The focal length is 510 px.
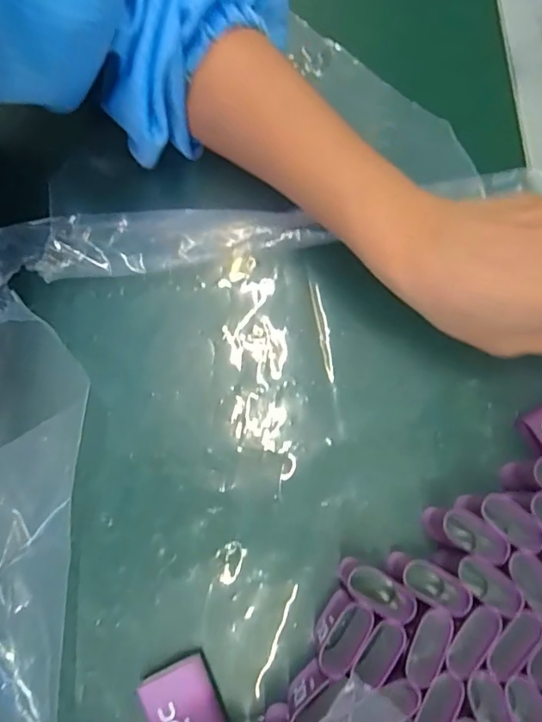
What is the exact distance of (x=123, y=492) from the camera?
28.4 cm

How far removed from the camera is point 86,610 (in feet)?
0.89

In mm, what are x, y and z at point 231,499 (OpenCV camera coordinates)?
(-22, 79, 288)

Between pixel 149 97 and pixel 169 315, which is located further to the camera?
pixel 169 315

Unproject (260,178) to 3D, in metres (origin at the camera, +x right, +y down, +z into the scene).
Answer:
(-0.006, -0.107, 0.309)

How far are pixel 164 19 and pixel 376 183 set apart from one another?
12.8 centimetres

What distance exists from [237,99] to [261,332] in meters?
0.12

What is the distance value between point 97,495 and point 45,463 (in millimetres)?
39

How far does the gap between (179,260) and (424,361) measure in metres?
0.16

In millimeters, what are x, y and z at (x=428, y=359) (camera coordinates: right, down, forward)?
(95, -1, 305)

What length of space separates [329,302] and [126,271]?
123 mm

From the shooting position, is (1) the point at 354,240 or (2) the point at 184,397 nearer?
(1) the point at 354,240

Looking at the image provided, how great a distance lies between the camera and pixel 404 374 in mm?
304

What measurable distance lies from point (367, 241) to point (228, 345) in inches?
3.97

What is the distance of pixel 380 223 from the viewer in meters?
0.26

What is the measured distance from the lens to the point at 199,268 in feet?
1.03

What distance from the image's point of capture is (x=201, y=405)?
0.984 ft

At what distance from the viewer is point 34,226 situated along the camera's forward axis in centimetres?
31.6

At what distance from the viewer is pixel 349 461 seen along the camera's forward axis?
0.29 metres

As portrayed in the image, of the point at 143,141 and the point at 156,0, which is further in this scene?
the point at 143,141

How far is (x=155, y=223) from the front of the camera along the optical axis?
1.046 ft
